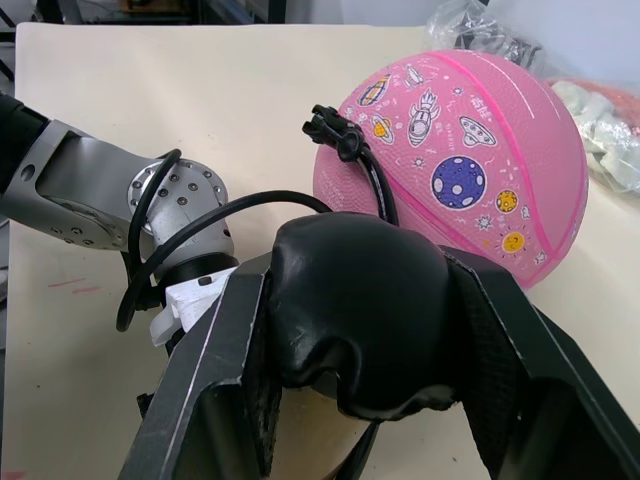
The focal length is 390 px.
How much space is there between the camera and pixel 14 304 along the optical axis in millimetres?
258

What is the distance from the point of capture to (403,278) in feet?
0.24

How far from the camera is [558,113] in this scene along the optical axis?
0.723ft

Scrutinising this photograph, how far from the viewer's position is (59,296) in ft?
0.88

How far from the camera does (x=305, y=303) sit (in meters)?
0.07

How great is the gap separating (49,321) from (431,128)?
0.27 m

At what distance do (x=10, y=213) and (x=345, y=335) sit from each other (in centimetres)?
23.4

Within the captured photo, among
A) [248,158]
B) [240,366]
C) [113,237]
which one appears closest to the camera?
[240,366]

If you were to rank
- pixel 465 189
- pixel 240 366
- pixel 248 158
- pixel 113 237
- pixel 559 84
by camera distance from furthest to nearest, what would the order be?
pixel 559 84, pixel 248 158, pixel 113 237, pixel 465 189, pixel 240 366

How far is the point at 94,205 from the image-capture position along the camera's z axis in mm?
222

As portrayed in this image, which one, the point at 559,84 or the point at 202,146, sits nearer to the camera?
the point at 202,146

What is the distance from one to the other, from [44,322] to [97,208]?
0.310ft

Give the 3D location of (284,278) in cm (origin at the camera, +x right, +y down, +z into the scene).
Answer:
(-0.6, 0.8, 7.2)

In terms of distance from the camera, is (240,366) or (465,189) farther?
(465,189)

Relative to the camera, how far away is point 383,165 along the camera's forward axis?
0.21 m

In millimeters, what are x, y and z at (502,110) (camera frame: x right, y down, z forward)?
(95, -66, 202)

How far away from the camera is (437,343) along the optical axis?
0.07 meters

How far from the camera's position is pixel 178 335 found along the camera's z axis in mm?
187

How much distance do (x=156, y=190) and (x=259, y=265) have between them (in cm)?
17.1

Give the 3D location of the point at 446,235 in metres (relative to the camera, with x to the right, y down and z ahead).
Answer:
(0.066, -0.001, 0.204)

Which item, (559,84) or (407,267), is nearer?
(407,267)

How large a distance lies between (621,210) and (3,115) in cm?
57.7

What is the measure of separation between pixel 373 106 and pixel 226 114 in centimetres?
30.7
